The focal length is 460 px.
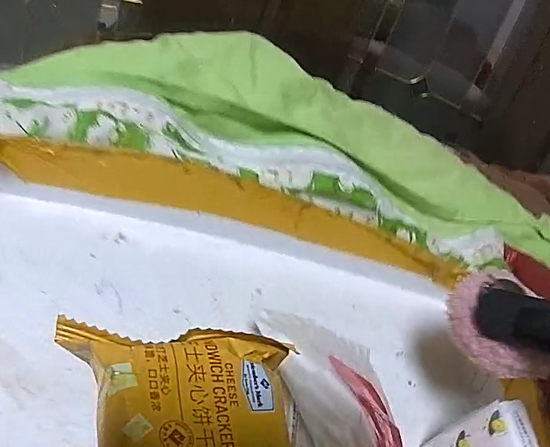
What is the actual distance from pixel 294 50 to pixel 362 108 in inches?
23.06

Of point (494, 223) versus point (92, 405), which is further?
point (494, 223)

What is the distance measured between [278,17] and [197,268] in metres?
0.801

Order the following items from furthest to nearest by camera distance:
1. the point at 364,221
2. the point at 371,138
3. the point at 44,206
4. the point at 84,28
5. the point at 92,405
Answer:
the point at 84,28, the point at 371,138, the point at 364,221, the point at 44,206, the point at 92,405

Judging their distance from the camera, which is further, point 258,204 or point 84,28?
point 84,28

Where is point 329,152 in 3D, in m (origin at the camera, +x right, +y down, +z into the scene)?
(0.035, -0.046, 0.296)

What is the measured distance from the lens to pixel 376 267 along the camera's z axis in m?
0.268

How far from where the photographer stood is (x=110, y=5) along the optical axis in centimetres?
86.6

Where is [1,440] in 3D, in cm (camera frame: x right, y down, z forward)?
(-9.7, 7.3, 12.9)

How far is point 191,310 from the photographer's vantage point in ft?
0.684

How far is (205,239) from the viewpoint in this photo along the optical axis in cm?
24.5

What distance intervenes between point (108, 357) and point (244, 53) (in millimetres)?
326

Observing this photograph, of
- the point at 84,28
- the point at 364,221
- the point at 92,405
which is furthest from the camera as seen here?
the point at 84,28

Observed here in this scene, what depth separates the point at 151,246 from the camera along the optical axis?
0.228 m

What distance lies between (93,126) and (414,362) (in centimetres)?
21.6

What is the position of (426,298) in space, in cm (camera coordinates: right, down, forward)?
(9.7, 4.3, 28.0)

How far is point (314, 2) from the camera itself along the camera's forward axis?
2.869ft

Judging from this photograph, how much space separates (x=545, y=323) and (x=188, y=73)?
10.38 inches

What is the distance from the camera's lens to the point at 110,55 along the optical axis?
30.5 centimetres

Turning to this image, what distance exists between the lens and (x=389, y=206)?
1.002 feet

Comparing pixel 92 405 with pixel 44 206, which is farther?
pixel 44 206

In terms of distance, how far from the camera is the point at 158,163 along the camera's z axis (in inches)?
8.78

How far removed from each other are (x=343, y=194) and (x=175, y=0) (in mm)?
767
